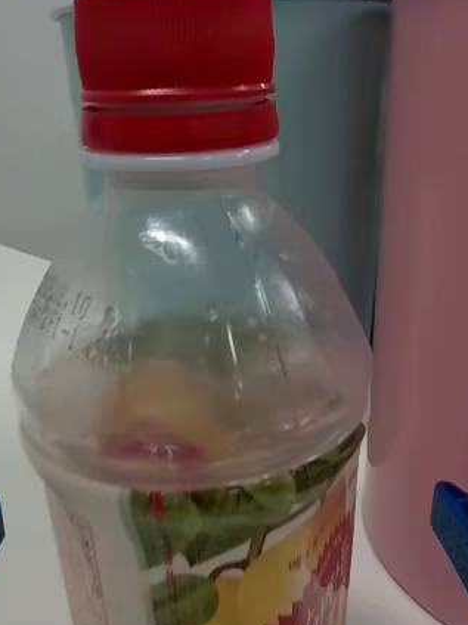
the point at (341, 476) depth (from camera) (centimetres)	10.1
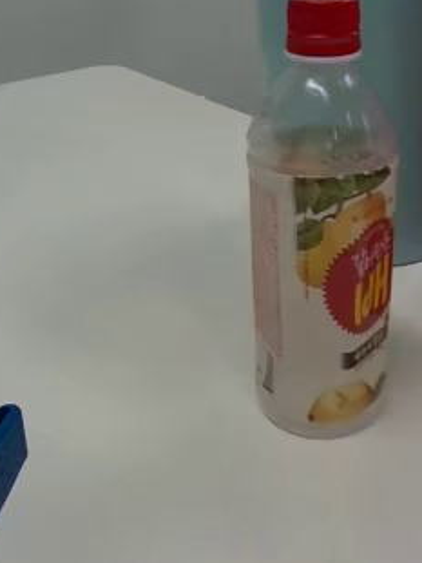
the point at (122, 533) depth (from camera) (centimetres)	31.9
